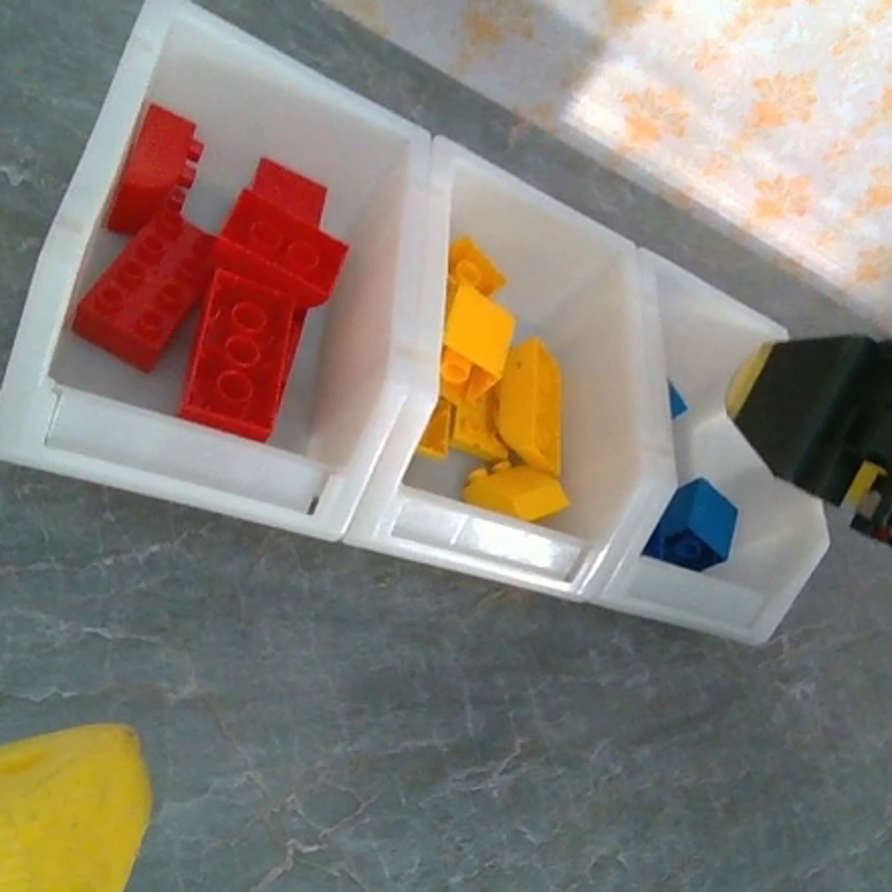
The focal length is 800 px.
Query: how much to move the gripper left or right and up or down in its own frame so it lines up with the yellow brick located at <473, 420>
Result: left: 2.8 cm, down: 7.4 cm
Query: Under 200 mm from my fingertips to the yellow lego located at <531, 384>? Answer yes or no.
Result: no
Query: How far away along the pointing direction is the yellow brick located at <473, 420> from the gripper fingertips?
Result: 28.5 cm
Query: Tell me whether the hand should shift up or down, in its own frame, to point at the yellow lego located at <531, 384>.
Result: down
